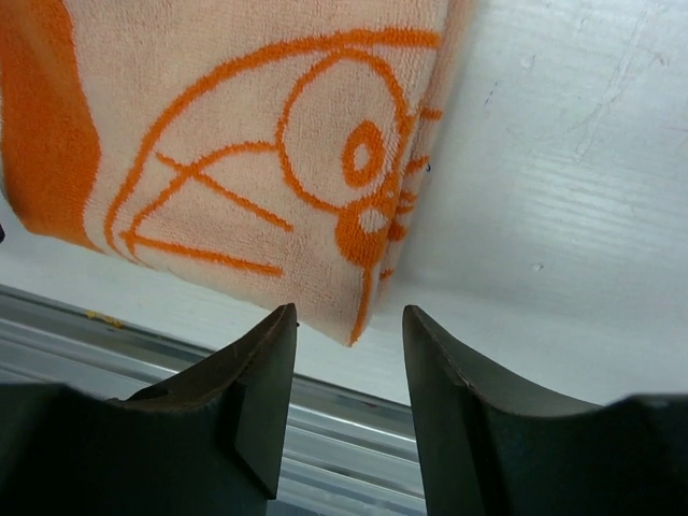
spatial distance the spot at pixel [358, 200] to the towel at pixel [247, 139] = 4.9 cm
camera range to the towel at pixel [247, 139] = 16.0 cm
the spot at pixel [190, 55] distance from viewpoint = 15.3 cm
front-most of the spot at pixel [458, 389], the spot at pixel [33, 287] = the spot at pixel [458, 389]
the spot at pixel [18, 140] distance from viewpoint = 18.1 cm
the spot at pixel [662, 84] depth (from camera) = 13.9 cm
